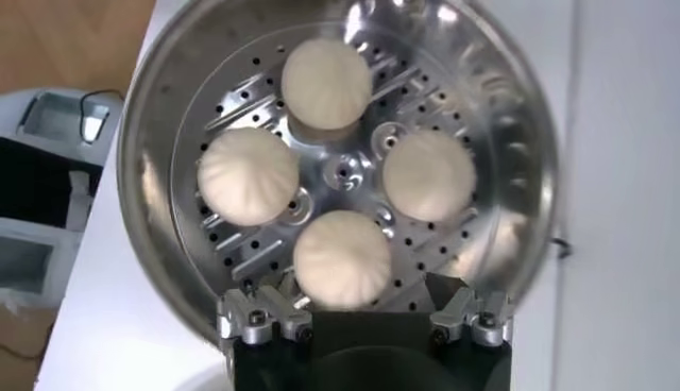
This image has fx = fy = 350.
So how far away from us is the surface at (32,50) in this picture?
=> Approx. 115.3 cm.
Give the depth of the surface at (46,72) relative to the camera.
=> Approx. 114.7 cm.
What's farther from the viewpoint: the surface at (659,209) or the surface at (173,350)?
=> The surface at (659,209).
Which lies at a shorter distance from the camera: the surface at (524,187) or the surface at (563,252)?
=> The surface at (524,187).
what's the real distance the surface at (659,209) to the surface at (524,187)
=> Approx. 39.3 cm.
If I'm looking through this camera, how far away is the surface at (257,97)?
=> Approx. 30.5 cm.
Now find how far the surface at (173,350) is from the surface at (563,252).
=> Approx. 50.7 cm.
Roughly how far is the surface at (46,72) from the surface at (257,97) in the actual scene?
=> Approx. 128.4 cm.
